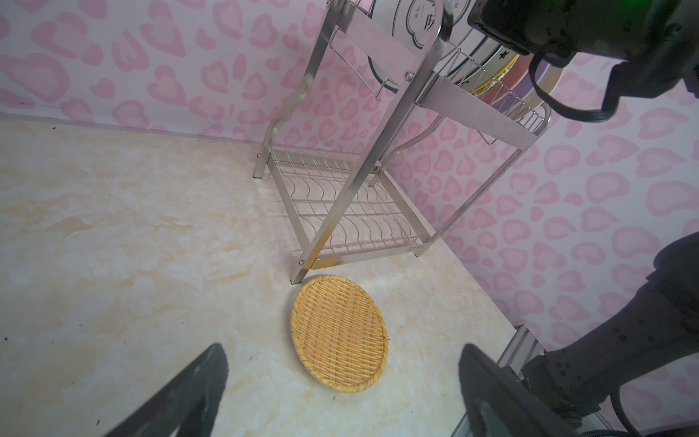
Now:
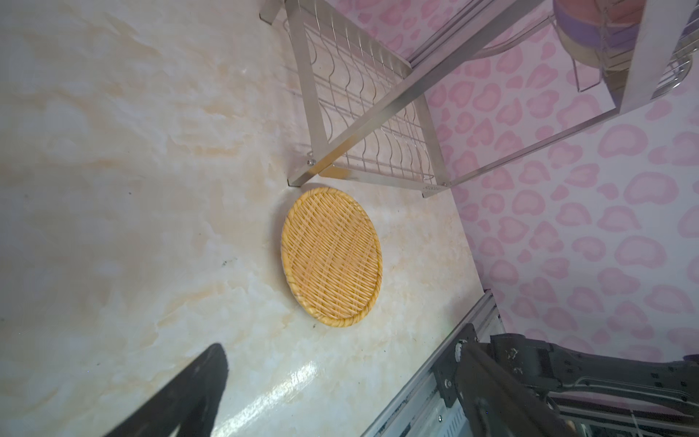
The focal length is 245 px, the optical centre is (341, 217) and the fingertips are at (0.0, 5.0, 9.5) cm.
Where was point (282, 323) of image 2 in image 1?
[304, 400]
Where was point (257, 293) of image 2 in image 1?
[280, 377]
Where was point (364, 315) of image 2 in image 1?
[377, 377]
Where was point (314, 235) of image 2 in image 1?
[318, 317]
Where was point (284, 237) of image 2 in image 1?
[293, 325]
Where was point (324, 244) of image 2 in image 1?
[329, 322]
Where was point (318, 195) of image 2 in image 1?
[315, 284]
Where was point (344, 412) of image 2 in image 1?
out of view
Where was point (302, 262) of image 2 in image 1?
[312, 342]
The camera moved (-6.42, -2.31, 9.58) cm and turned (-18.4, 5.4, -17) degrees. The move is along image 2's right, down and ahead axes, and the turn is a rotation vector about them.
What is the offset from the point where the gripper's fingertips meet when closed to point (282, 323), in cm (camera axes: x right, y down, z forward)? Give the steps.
Match in image 1: (304, 400)
Lens distortion: small, but non-square pixels can throw off triangulation
Estimated depth ≈ 27.7 cm
Right of the camera ≈ -6.7 cm
Down from the camera ≈ 11.2 cm
From the fingertips = (right, down, depth) − fingertips = (-6.7, 11.2, 27.7) − (0.0, 5.0, 9.5) = (-6.7, 6.2, 18.2) cm
Is that point where the fingertips would close? no
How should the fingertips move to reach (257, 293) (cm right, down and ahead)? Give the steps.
Match in image 1: (280, 377)
Lens distortion: small, but non-square pixels can throw off triangulation
Estimated depth ≈ 26.7 cm
Right of the camera ≈ -9.2 cm
Down from the camera ≈ 7.7 cm
From the fingertips = (right, down, depth) − fingertips = (-9.2, 7.7, 26.7) − (0.0, 5.0, 9.5) = (-9.2, 2.7, 17.2) cm
Is that point where the fingertips would close? no
